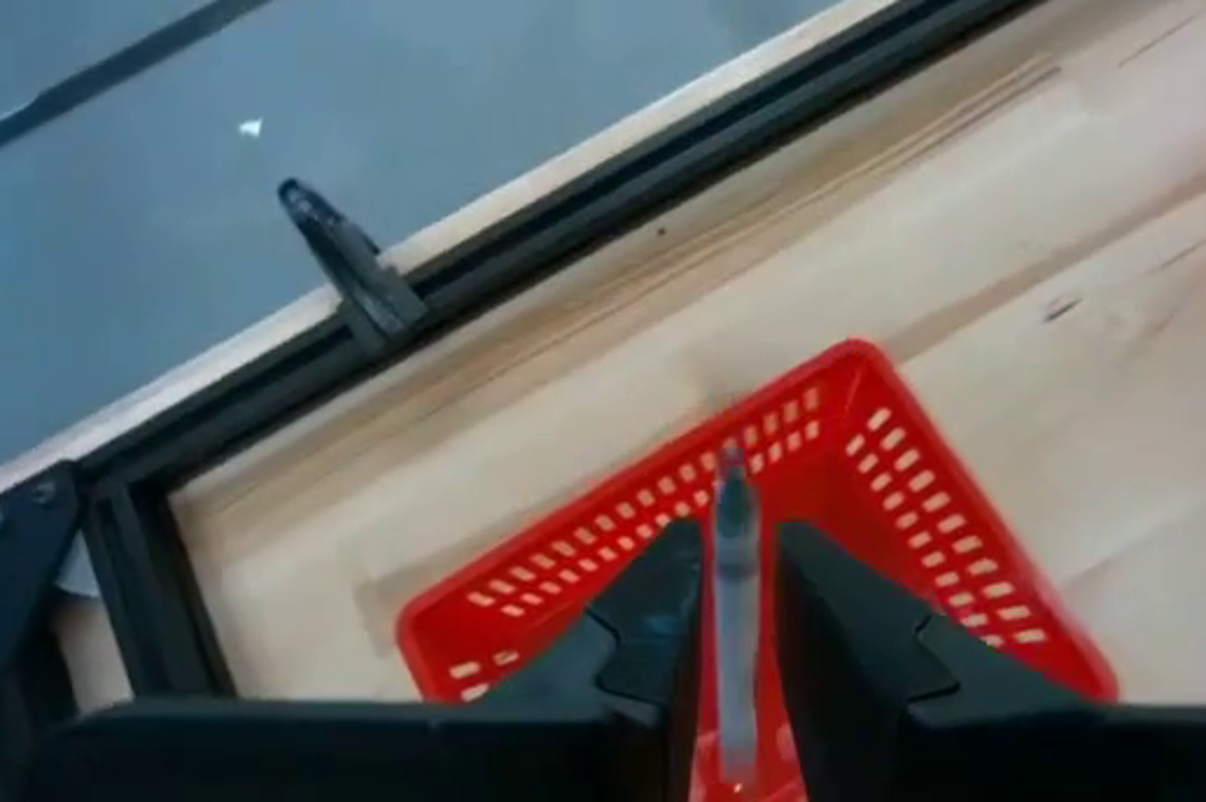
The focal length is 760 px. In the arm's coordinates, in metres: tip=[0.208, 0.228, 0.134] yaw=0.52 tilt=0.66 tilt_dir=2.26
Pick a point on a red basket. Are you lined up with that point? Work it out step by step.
Red basket: pixel (903, 488)
Going straight down, the gripper lands at: (763, 613)
Error right in the image ≈ 0.043 m
Error up in the image ≈ 0.034 m
Image right, in the arm's axes = (cos(yaw), sin(yaw)) = (cos(0.52), sin(0.52)) = (0.868, 0.497)
Image up, in the arm's axes = (-sin(yaw), cos(yaw)) = (-0.497, 0.868)
Move = error right · image right + error up · image up = 0.043 · (0.868, 0.497) + 0.034 · (-0.497, 0.868) = (0.020, 0.051) m
New position = tip + move = (0.208, 0.228) + (0.020, 0.051) = (0.228, 0.279) m
Length of the move = √(0.020² + 0.051²) = 0.055 m
Lined up (within 0.02 m)? 0.055 ≥ 0.02, so no
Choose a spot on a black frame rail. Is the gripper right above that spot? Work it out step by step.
Black frame rail: pixel (507, 257)
Going straight down, the gripper lands at: (763, 613)
Error right in the image ≈ -0.088 m
Error up in the image ≈ 0.125 m
Image right, in the arm's axes = (cos(yaw), sin(yaw)) = (cos(0.52), sin(0.52)) = (0.868, 0.497)
Image up, in the arm's axes = (-sin(yaw), cos(yaw)) = (-0.497, 0.868)
Move = error right · image right + error up · image up = -0.088 · (0.868, 0.497) + 0.125 · (-0.497, 0.868) = (-0.139, 0.065) m
New position = tip + move = (0.208, 0.228) + (-0.139, 0.065) = (0.069, 0.293) m
Length of the move = √((-0.139)² + 0.065²) = 0.153 m
Lined up (within 0.02 m)? 0.153 ≥ 0.02, so no
